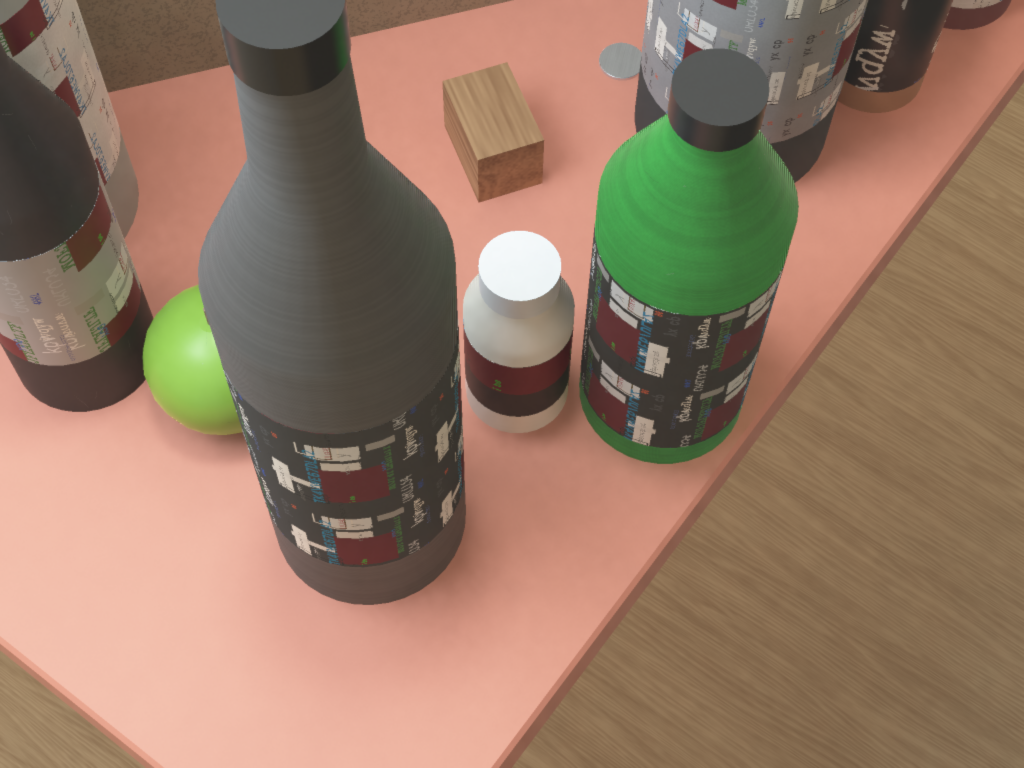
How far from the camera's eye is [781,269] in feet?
1.80

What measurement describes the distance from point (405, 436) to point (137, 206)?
25.8 cm

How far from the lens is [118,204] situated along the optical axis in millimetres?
678

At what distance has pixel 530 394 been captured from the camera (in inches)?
24.52

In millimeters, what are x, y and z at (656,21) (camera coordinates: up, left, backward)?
(148, -59, -648)

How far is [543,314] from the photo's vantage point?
0.59 meters

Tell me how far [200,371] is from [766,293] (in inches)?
8.49

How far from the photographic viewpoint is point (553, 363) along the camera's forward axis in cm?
60.9

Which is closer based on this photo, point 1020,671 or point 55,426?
point 55,426

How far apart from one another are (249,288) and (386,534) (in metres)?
0.14

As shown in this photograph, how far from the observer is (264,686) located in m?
0.60

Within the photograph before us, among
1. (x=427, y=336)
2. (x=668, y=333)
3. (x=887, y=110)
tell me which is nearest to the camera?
(x=427, y=336)

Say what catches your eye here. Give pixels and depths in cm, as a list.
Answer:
- block (493,132): 68.4 cm

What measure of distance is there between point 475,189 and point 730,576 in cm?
84.1

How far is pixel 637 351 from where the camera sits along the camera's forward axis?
573 millimetres

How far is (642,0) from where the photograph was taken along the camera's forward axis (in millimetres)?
761

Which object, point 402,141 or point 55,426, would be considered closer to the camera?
point 55,426

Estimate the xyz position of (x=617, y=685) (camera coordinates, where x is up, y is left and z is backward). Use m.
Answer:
(-0.269, -0.094, -1.421)
